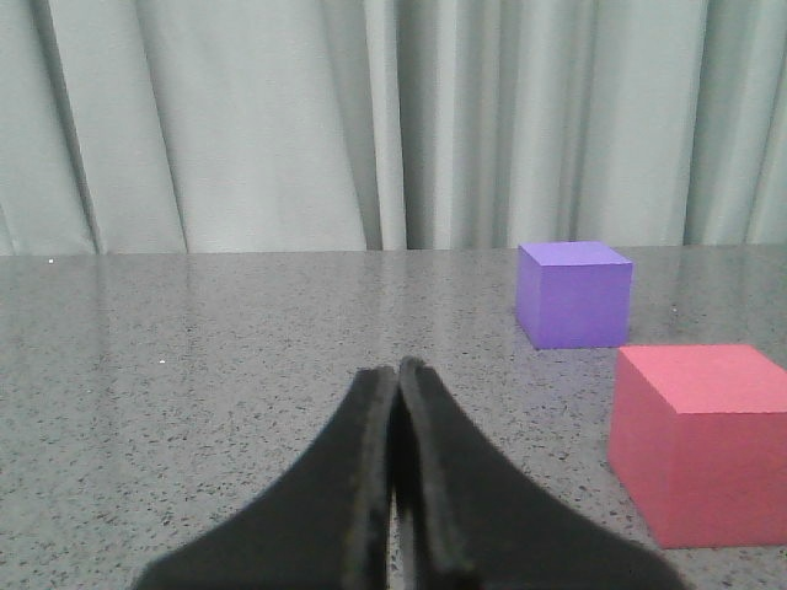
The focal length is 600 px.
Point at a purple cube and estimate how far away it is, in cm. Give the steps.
Position in the image: (574, 283)
Edges: (517, 295), (628, 295)
Size in pixels = 628 − 517 = 111 px
True size ≈ 8.0 cm
Depth = focal length × true size / size in pixels = 600 × 8.0 / 111 = 43.2 cm
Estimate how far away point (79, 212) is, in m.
0.654
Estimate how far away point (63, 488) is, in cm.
27.5
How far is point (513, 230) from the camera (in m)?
0.685
